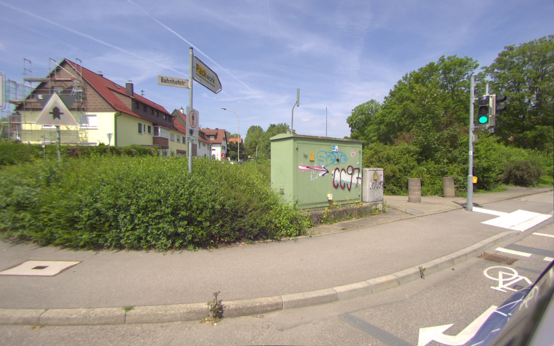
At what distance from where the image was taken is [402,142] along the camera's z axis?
19.9m

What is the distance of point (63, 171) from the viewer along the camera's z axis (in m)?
5.20

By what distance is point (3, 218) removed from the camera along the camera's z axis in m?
4.77

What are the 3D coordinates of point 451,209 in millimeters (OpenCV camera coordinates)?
(5645, 1214, 9083)

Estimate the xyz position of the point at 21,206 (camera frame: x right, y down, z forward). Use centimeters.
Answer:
(-425, 60, 484)

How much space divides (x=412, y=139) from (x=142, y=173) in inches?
679

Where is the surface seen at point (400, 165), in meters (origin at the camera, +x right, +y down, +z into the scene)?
(7.62, -0.23, 17.11)

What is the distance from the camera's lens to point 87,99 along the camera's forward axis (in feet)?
94.5

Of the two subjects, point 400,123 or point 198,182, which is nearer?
point 198,182

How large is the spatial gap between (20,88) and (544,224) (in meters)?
42.0

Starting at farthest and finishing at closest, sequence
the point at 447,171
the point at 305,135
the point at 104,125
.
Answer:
the point at 104,125 > the point at 447,171 > the point at 305,135

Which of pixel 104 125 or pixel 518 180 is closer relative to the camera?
pixel 518 180

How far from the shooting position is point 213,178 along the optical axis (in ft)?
16.6

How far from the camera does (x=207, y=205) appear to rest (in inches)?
181

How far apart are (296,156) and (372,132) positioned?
5475cm

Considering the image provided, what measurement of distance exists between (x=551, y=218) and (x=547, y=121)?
32095mm

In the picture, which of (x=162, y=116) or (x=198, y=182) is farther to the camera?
(x=162, y=116)

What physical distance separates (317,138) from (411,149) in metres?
11.8

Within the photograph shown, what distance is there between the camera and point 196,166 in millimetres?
5476

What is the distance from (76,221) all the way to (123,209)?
30.8 inches

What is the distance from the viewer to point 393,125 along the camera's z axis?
44.9 meters

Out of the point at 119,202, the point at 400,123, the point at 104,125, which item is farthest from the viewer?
the point at 400,123

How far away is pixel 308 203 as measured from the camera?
7.10 metres
